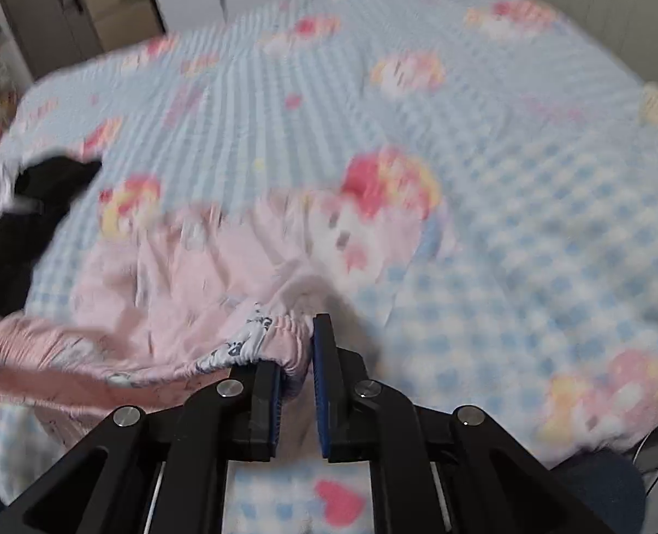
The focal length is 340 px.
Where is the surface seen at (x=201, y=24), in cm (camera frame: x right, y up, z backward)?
(-67.1, 134.2, -139.7)

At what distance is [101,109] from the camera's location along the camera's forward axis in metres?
0.65

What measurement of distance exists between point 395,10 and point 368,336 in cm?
71.5

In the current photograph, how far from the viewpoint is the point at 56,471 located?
0.04m

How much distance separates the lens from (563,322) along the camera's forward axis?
0.667 feet

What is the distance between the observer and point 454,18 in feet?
1.60

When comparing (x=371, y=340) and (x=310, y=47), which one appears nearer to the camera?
(x=371, y=340)

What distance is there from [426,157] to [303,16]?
2.078 ft

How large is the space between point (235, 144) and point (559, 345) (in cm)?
45.7

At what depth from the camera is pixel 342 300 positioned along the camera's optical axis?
265mm

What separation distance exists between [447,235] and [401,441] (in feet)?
0.83

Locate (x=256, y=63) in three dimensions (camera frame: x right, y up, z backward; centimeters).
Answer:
(-14.5, 43.3, -60.6)

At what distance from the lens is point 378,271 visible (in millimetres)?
279

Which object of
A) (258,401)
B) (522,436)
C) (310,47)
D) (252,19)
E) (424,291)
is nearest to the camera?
(258,401)

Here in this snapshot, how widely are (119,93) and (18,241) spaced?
1.948ft

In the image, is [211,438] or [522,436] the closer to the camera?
[211,438]

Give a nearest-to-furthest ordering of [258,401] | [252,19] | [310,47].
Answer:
[258,401] < [310,47] < [252,19]

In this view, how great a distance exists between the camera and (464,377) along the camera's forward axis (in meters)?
0.21

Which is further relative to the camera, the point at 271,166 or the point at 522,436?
the point at 271,166

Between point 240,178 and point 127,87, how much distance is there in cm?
67.2

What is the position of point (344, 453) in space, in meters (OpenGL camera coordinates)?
(0.005, -0.044, -0.071)

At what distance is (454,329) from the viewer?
23.1 cm

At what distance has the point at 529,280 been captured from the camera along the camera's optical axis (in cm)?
23.4
